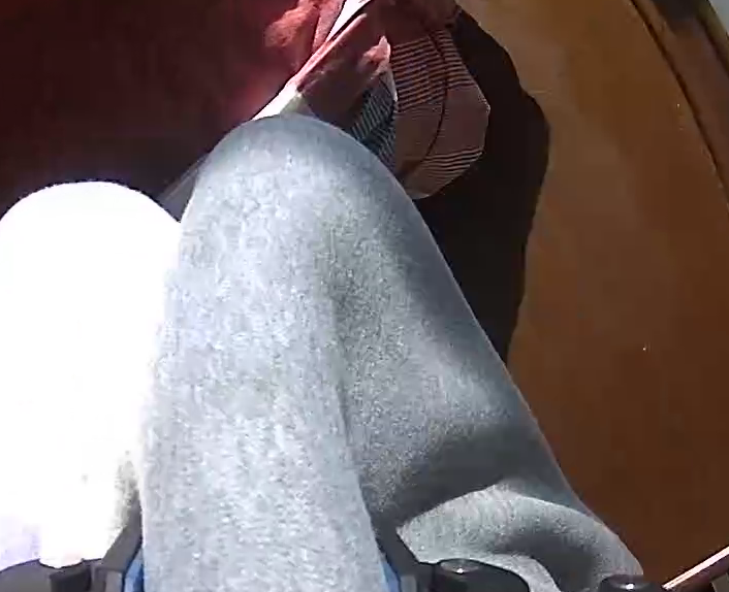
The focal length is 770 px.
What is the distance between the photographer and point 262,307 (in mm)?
135

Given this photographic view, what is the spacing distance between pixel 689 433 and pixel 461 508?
59.0 centimetres

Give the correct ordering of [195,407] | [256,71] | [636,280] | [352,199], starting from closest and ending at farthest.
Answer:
[195,407], [352,199], [256,71], [636,280]

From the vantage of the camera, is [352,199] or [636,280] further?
[636,280]

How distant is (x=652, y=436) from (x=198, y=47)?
51.4cm

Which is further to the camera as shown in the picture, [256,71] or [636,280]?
[636,280]

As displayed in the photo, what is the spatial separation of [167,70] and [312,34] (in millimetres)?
82

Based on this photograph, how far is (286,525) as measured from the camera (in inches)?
4.12

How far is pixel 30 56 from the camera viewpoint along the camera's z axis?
1.167 feet

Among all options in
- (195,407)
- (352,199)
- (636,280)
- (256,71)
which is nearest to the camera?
(195,407)

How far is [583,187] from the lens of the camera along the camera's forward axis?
693 millimetres

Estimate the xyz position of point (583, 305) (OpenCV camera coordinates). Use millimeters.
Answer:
(200, 7, 682)

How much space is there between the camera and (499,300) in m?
0.686

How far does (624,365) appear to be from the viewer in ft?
2.213

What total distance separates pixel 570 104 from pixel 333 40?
1.180 feet

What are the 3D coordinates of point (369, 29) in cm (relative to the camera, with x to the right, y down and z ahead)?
(0.6, -15.7, 43.7)

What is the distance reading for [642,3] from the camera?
71.3 centimetres

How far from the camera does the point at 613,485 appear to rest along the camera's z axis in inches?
26.12

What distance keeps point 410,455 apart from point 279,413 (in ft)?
0.140

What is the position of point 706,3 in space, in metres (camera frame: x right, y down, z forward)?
(0.363, -0.305, 0.707)

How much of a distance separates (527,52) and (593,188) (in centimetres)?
14.5

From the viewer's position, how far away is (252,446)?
0.374 feet
